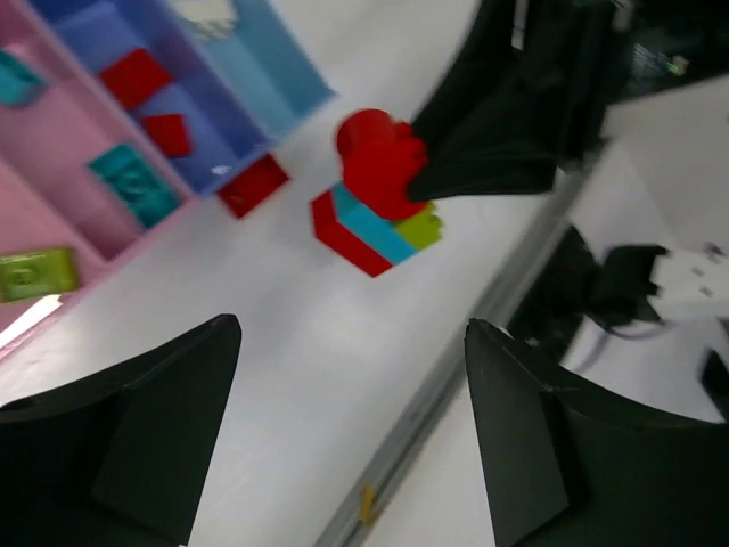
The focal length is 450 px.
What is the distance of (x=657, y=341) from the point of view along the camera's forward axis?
738 mm

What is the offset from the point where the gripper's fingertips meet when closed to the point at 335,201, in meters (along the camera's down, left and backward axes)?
(-0.063, 0.012, -0.125)

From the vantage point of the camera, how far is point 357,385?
45.4 cm

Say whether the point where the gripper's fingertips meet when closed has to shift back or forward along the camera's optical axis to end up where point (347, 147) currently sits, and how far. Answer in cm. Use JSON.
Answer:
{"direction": "forward", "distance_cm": 8.8}

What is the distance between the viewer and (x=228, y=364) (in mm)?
140

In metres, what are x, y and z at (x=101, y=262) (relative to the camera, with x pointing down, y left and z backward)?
(-0.009, 0.166, -0.281)

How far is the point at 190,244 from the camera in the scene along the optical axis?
1.239ft

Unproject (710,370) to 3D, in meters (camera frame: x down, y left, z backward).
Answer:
(0.173, -0.640, -0.820)

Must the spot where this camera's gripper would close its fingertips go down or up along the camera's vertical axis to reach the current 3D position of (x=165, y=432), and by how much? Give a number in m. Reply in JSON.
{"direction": "down", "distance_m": 0.017}

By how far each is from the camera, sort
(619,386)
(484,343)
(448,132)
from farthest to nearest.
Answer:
(619,386) > (448,132) > (484,343)

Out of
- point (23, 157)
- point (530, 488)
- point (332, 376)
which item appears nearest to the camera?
point (530, 488)

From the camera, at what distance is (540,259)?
1.930 ft

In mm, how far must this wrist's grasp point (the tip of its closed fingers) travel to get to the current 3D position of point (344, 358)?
305

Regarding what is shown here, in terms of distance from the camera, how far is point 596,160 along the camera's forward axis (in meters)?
0.67

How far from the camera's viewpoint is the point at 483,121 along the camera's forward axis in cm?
22.3

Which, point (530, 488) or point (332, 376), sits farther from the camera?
point (332, 376)

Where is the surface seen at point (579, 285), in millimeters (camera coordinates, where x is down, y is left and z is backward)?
(10, -270, -560)

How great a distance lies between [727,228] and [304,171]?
2.231 ft

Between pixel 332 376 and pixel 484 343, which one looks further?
pixel 332 376

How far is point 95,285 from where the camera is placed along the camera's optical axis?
276mm

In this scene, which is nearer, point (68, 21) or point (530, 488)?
point (530, 488)

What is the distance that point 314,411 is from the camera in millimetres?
430

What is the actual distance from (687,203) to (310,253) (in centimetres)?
63.0

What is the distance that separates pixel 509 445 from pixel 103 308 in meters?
0.34

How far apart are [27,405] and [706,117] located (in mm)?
768

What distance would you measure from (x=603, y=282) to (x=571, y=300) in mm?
70

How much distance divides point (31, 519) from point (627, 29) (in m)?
0.24
